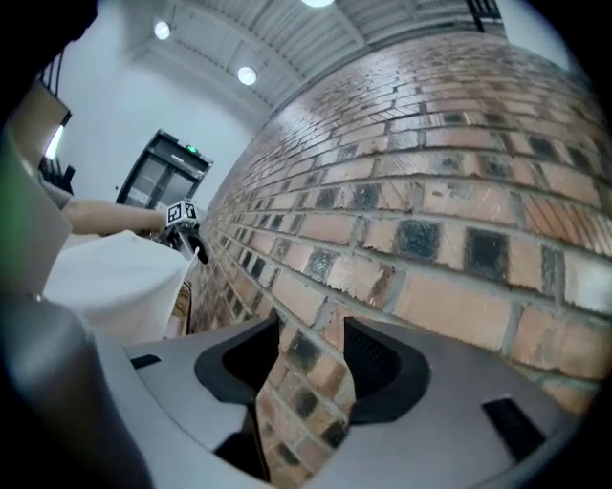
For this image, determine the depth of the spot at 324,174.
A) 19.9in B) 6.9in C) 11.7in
C) 11.7in
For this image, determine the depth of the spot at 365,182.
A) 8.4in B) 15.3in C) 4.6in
A) 8.4in
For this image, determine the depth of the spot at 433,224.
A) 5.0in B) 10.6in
A) 5.0in
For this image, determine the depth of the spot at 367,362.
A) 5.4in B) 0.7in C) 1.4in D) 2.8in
D) 2.8in
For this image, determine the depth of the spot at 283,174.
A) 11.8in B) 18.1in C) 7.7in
B) 18.1in
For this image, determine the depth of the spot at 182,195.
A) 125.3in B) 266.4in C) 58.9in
A) 125.3in
